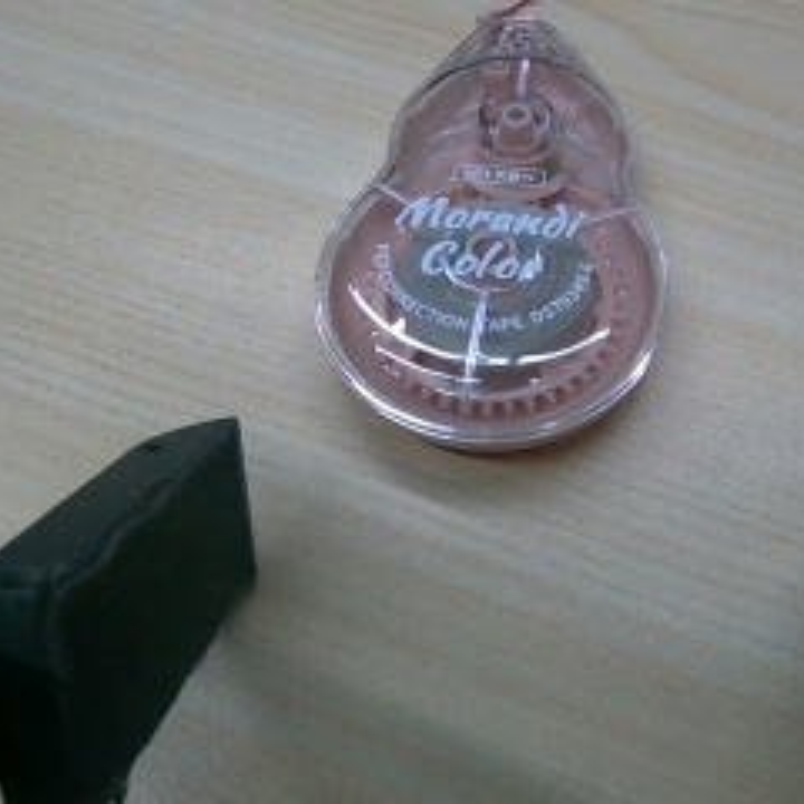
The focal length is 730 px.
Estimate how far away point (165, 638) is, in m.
0.068
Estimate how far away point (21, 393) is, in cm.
11.2
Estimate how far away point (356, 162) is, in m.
0.134
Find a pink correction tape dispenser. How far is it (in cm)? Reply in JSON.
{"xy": [494, 259], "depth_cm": 10.4}
